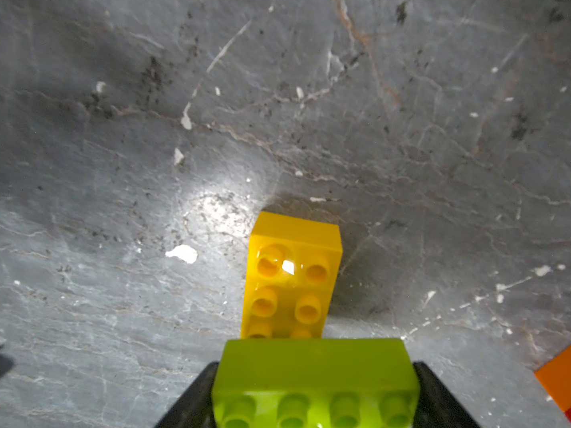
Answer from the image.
Query: Where is the yellow brick at x=295, y=281 left-right relative to the gripper fingers, and how far? Answer in a sentence.
Result: I'd say 0.010 m left.
Query: Quick check: fingertips to the yellow brick at x=295, y=281, along the approach axis, how far? Tell me briefly.
Result: 0.016 m.
Query: What's the fingertip-to-target distance if the target is the lime lego brick at x=314, y=396? Answer in a sentence.
Result: I'd put it at 0.010 m.
Query: Given the wrist camera frame, should the end effector be moved up or down to point directly at the yellow brick at x=295, y=281? Answer in a sentence.
Result: Go up.
